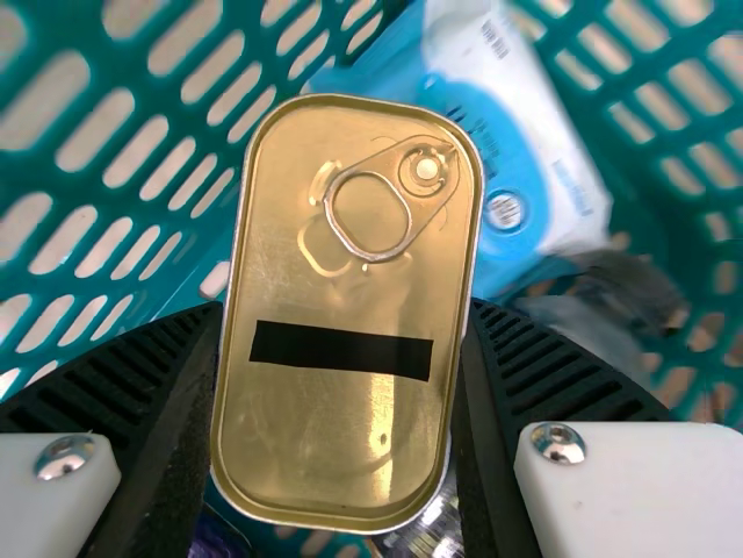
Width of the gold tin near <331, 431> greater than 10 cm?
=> nope
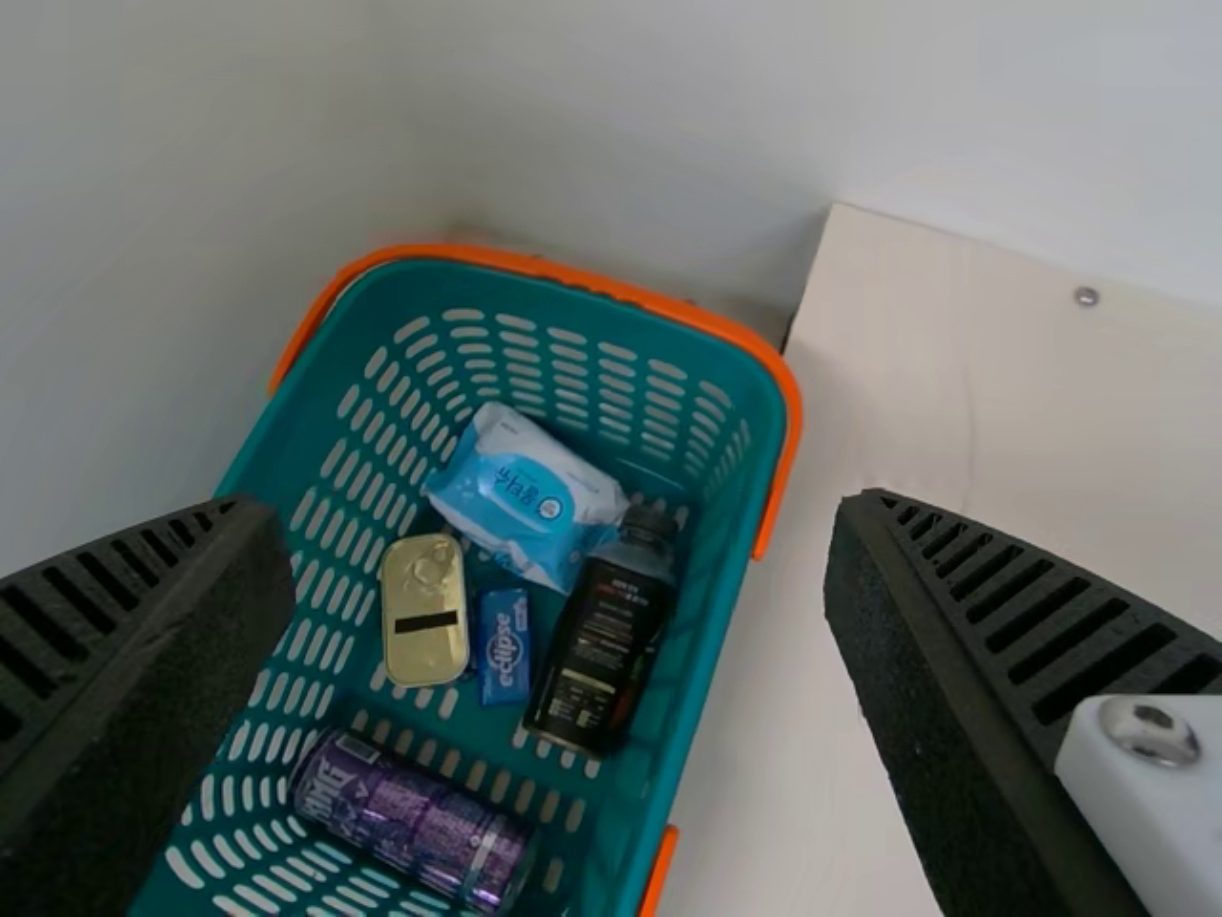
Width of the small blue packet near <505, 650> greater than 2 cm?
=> yep
